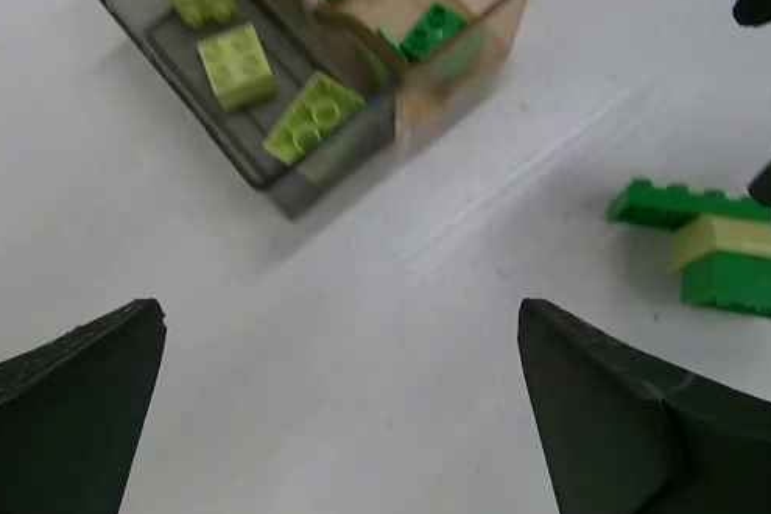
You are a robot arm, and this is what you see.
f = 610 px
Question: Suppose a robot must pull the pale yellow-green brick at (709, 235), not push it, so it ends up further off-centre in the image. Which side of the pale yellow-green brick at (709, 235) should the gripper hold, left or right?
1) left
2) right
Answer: 2

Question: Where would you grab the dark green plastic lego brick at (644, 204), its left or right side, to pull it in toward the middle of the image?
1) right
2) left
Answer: 2

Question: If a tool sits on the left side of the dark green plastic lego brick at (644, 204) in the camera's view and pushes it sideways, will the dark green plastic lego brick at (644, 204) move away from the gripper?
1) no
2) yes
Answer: 2

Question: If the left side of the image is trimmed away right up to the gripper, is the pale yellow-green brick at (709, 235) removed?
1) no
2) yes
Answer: 1

